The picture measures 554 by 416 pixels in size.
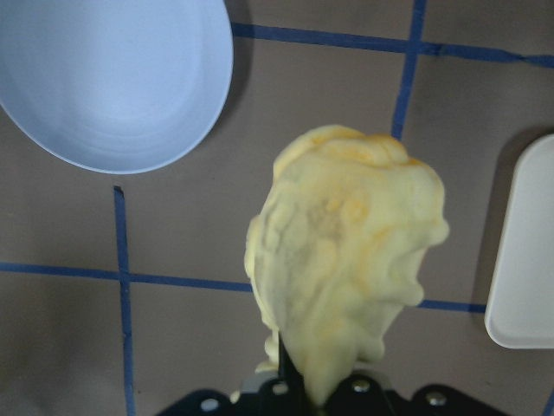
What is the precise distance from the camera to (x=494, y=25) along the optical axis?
0.32 m

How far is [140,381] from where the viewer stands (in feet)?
1.49

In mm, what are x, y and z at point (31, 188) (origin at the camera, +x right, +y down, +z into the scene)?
(-231, -18, 375)

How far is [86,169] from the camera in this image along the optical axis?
0.37 m

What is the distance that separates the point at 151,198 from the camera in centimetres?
37.6

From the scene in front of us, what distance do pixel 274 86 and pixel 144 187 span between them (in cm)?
15.0

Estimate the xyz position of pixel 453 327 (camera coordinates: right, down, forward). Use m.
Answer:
(0.182, 0.124, 0.420)

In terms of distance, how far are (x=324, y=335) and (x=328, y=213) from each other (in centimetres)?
3.9

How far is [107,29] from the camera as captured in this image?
0.32 meters

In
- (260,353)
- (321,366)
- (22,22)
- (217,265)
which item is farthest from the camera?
(260,353)

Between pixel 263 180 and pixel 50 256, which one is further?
pixel 50 256

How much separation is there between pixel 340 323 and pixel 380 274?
0.80 inches

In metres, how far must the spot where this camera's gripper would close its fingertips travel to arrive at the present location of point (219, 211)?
0.23

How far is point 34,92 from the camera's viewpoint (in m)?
0.33

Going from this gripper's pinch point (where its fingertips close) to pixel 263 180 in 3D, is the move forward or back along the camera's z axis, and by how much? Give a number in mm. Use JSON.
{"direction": "forward", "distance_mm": 208}

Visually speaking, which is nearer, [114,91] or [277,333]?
[277,333]

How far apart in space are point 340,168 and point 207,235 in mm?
272

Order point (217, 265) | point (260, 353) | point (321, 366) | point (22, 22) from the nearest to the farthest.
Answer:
point (321, 366) → point (22, 22) → point (217, 265) → point (260, 353)

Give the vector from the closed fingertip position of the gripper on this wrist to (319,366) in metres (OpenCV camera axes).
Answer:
(0.001, -0.009, -0.037)

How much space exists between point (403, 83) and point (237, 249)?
8.33 inches

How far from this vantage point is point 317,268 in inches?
5.07

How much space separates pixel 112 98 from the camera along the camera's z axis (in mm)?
341

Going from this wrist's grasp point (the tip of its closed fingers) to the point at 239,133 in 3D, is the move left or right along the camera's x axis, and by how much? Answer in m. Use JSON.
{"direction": "left", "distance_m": 0.046}

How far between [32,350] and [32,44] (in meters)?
0.32

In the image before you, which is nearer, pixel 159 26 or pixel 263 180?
pixel 159 26

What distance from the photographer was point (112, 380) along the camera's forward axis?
1.486 feet

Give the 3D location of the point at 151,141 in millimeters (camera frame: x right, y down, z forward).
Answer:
(-110, -57, 347)
